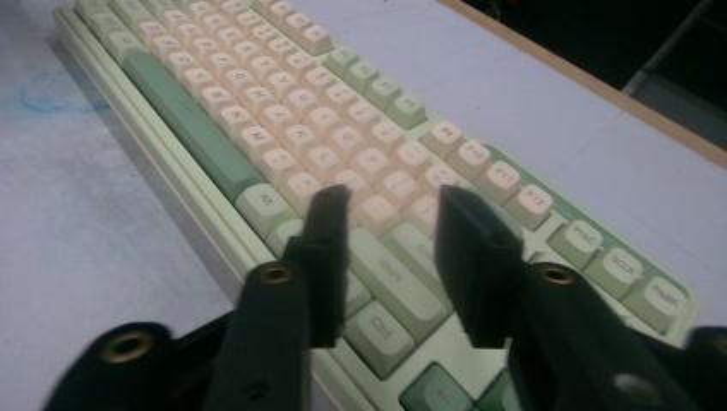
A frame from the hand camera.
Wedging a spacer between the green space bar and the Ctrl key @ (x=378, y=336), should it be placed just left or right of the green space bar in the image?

Right.

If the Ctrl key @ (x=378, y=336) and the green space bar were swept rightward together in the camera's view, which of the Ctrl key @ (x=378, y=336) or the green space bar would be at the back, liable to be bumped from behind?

The green space bar.

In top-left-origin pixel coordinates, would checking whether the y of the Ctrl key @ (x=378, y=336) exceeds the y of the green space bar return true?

Yes.

